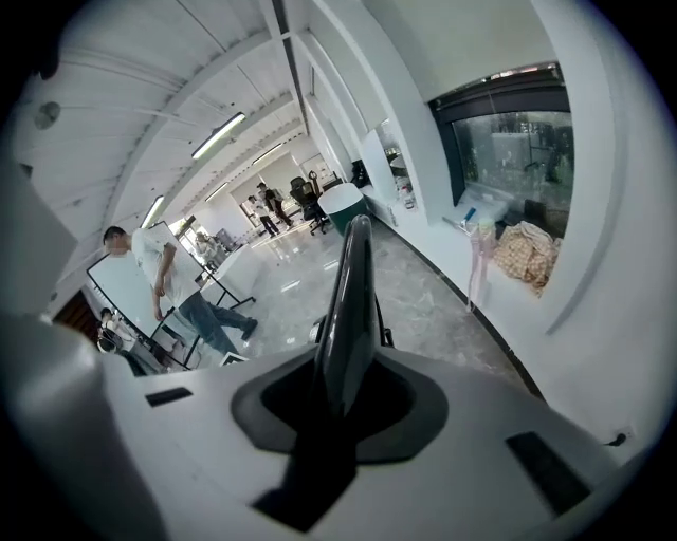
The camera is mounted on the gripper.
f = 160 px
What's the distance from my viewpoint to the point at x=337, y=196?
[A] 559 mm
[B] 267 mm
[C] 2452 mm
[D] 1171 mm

C

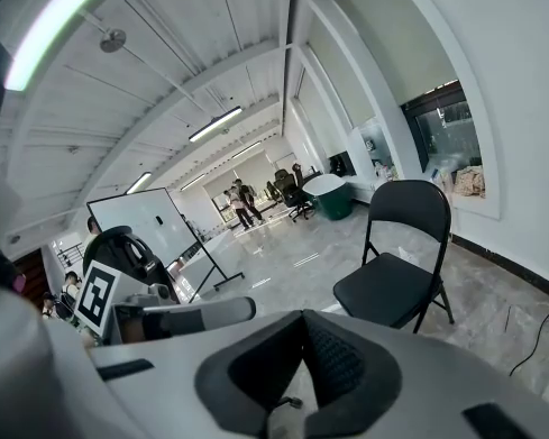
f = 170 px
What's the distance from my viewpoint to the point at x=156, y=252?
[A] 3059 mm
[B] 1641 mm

B

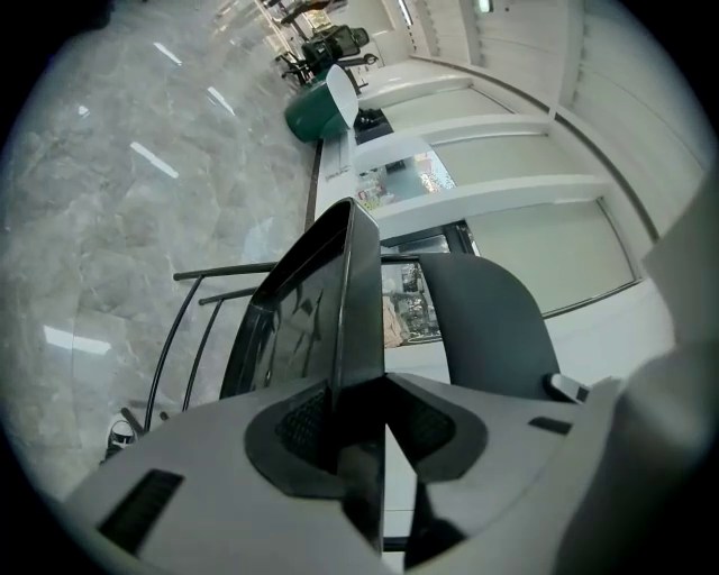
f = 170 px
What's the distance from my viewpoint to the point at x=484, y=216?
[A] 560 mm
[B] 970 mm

B

